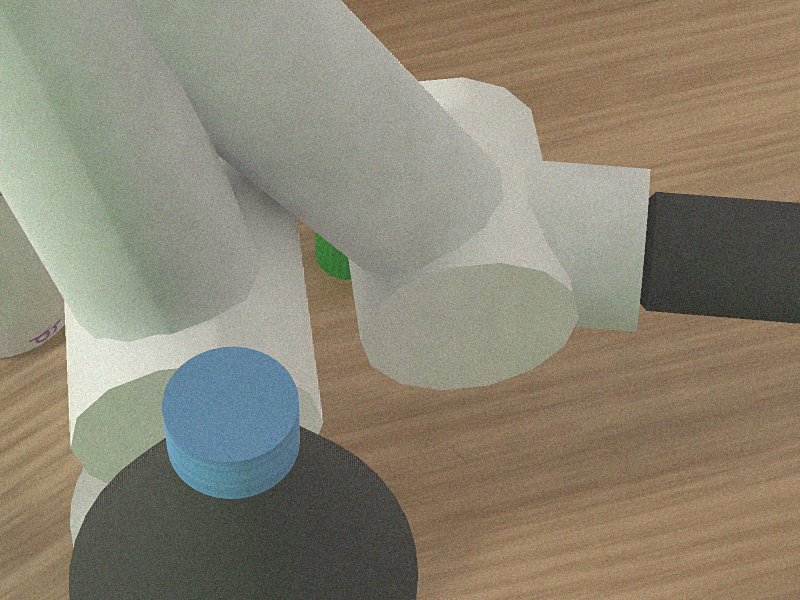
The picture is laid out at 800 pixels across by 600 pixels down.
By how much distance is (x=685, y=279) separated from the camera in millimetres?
686

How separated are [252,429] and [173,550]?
0.140ft

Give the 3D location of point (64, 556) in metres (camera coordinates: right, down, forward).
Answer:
(-0.130, 0.099, 0.749)

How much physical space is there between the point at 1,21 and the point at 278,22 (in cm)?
9.2

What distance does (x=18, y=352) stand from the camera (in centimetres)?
79.6

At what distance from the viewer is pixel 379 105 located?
1.931ft

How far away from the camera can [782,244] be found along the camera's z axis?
26.79 inches

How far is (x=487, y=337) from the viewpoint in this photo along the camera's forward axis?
695 millimetres

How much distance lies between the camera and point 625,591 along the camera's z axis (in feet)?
2.451

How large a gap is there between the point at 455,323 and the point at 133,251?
6.74 inches

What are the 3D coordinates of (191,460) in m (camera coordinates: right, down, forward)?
(-0.045, 0.035, 0.420)

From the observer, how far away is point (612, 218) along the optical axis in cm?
68.0

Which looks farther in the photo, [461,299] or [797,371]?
[797,371]

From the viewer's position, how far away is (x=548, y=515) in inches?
30.14

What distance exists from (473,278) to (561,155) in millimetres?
222

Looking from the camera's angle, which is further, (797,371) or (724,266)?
(797,371)

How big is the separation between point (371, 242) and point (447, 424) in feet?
0.547

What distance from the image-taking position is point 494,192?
67.1cm

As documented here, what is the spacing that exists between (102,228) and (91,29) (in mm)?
72

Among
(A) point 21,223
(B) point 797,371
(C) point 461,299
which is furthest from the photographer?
(B) point 797,371

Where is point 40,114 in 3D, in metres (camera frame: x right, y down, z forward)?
(-0.092, -0.047, 0.493)

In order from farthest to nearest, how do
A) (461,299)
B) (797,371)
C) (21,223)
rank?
(797,371)
(461,299)
(21,223)
